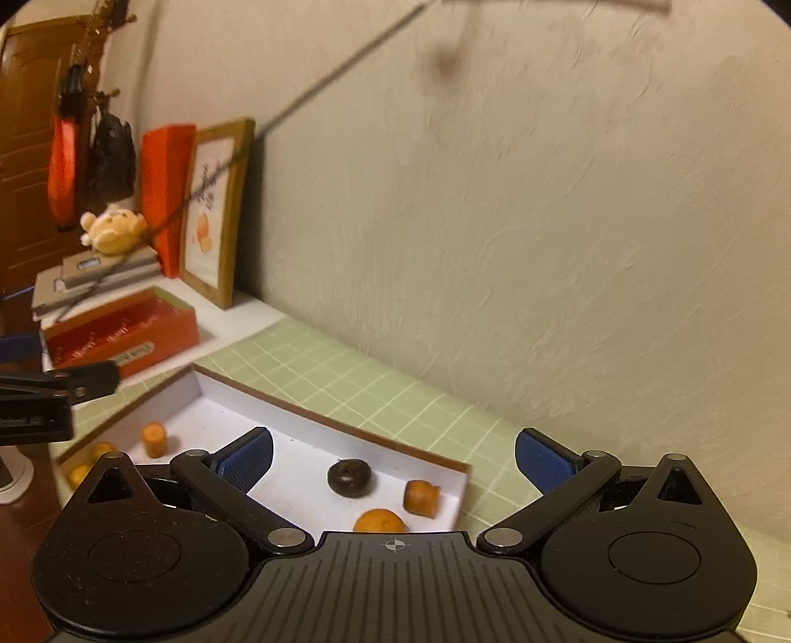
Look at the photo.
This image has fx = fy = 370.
The dark round fruit has a width of 39 mm.
Along the camera's viewing axis, the dark round fruit is 308 mm out.
